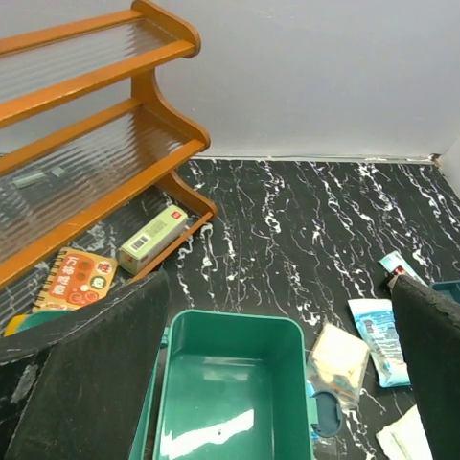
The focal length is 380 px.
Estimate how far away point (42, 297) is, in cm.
49.4
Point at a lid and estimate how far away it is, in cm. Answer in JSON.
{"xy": [327, 426], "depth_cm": 41.3}
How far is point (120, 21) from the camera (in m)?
0.458
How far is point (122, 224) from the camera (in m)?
0.619
